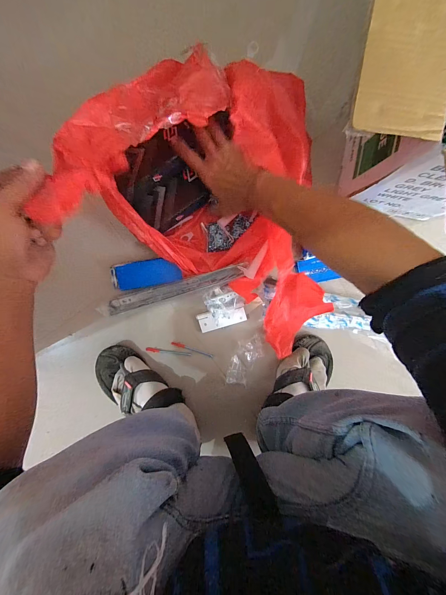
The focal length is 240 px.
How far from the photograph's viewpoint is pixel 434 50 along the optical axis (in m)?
0.26

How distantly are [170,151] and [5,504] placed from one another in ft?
1.61

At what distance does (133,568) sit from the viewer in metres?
0.16

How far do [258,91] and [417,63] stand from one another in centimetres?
18.7

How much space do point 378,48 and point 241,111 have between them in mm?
162

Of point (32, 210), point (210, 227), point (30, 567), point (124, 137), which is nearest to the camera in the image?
point (30, 567)

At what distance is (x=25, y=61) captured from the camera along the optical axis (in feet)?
2.95

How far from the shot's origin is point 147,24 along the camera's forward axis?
43.81 inches

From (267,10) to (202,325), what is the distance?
147.5cm

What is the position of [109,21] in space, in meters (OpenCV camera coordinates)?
(-0.488, -1.182, 1.045)

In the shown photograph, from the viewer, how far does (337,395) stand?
13.45 inches

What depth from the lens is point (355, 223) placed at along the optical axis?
0.835 ft

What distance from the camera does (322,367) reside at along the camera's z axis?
0.53m

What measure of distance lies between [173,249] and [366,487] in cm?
41.6

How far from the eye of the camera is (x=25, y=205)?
23.1 cm

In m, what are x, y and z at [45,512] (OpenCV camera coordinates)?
(-0.111, 0.134, 0.152)

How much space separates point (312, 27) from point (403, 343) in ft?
3.95

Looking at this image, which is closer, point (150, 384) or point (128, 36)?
point (150, 384)

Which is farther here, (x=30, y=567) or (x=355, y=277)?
(x=355, y=277)

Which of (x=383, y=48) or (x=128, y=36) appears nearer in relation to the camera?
(x=383, y=48)

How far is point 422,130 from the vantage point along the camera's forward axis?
26.6 cm

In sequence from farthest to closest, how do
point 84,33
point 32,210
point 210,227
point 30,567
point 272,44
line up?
1. point 272,44
2. point 84,33
3. point 210,227
4. point 32,210
5. point 30,567

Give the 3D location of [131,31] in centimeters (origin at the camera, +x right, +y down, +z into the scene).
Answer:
(-41.5, -121.0, 110.8)
